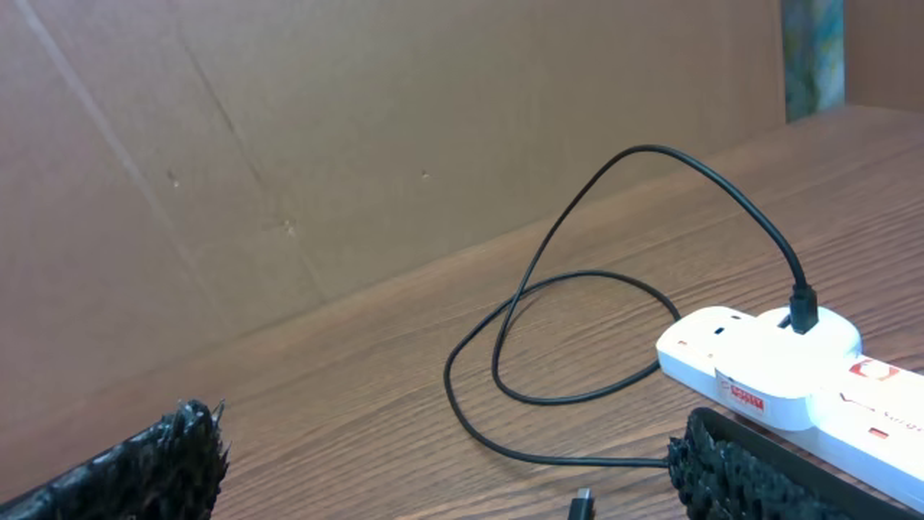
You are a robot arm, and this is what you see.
If the camera had to face the red label located at (739, 392) squarely, which way would it rotate, left or right? -> right
Which side should I shove the white adapter located at (800, 382) from, left or right, so it slides out of the frame across the more distant side edge? -> right
